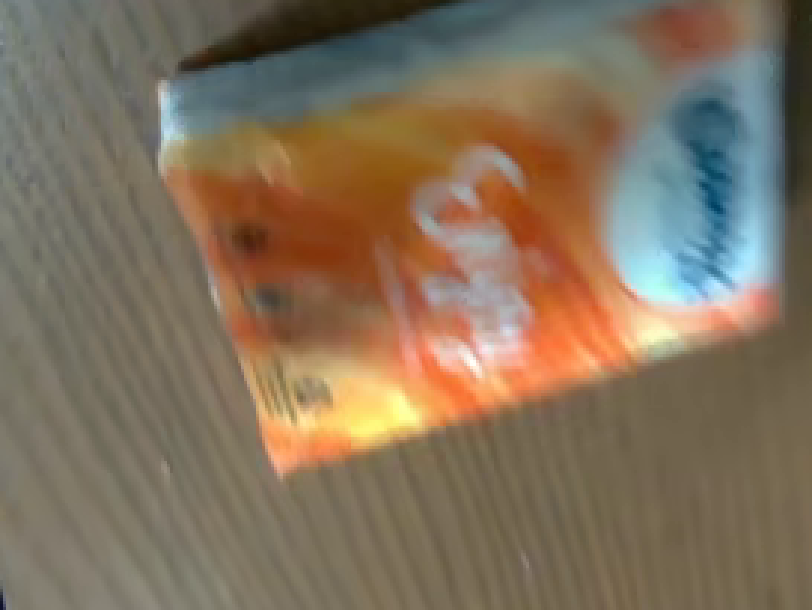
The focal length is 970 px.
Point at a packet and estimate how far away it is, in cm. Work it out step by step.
Position in the image: (477, 183)
Opposite edges: (213, 280), (777, 121)
Size in the image = √((777 - 213)² + (280 - 121)²) = 586 px
Real size ≈ 6.8 cm
Distance = focal length · real size / size in the image = 970 · 6.8 / 586 = 11.3 cm
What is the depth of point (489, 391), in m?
0.127
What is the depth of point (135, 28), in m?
0.120
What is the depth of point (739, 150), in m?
0.114
